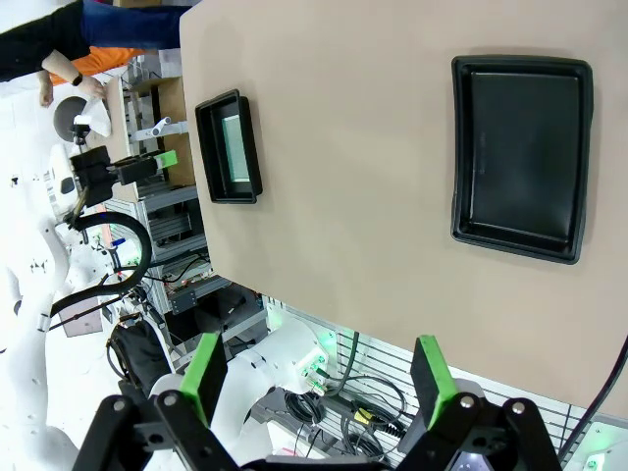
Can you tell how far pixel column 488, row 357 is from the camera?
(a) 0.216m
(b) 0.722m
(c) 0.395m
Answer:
c
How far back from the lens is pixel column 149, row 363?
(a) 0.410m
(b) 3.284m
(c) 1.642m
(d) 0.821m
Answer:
c
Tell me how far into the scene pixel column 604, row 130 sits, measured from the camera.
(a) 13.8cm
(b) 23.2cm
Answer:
b
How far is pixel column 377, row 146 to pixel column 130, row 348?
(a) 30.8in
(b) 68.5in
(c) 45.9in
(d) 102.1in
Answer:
b
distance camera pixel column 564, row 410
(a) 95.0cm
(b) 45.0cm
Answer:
b
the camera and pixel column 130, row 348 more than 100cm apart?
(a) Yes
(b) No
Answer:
a
